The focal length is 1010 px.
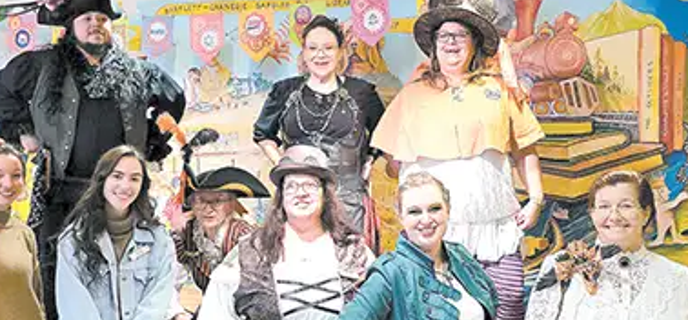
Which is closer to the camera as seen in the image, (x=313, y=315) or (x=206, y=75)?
(x=313, y=315)

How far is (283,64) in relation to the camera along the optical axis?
254 inches

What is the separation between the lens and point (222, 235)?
13.7 ft

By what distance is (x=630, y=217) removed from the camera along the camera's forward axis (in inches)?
100.0

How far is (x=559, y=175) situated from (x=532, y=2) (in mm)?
988

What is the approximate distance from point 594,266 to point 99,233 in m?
1.57

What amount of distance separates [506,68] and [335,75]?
791 millimetres

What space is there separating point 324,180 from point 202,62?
3.84 m

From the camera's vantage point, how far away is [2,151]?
331 centimetres

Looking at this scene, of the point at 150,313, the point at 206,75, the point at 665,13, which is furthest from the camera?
the point at 206,75

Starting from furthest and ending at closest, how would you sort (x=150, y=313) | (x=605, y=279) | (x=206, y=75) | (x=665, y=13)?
(x=206, y=75), (x=665, y=13), (x=150, y=313), (x=605, y=279)

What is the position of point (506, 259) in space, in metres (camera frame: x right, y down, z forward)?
(0.54, 0.33, 3.31)

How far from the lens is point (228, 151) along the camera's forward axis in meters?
6.63

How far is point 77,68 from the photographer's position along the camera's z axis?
3.87 m

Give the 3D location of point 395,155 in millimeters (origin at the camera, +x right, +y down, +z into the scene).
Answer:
(184, -16, 3556)

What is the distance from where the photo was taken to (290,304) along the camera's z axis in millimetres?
2955

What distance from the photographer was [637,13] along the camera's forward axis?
550cm

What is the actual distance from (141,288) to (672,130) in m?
3.29

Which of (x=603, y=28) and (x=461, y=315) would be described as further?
(x=603, y=28)

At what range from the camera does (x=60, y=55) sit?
3.88 m

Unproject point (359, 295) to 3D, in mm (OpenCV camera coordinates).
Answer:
(43, 374, 2756)

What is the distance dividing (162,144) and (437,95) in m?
1.29

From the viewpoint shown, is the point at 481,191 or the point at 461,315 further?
the point at 481,191
